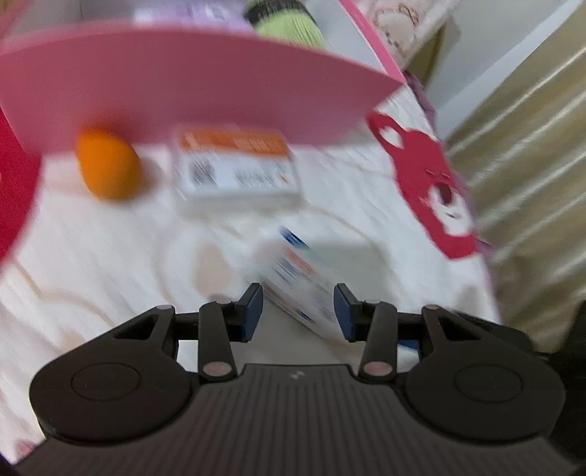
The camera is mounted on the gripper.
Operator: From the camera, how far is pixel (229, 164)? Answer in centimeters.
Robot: Depth: 17.5 cm.
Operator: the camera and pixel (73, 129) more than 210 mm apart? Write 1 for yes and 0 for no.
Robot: 0
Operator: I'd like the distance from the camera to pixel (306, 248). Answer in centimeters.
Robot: 19.0 cm.
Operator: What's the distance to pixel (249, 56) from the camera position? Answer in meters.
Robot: 0.129 m from the camera.
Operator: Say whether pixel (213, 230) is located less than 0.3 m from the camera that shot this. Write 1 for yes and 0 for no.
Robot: 1
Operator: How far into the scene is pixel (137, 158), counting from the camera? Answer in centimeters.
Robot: Close to 15.1 cm.
